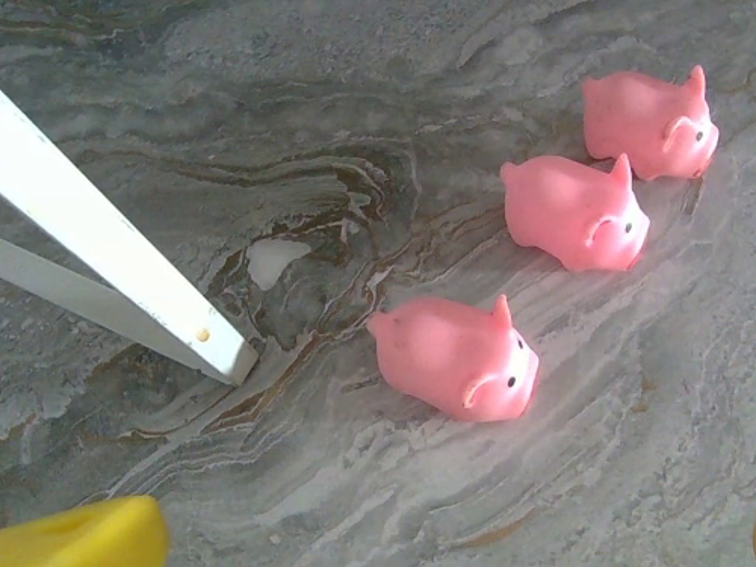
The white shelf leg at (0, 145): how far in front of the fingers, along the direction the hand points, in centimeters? 2.3cm
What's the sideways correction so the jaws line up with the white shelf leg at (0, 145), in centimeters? left 7.0cm
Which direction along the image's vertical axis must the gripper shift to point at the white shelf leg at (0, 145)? up
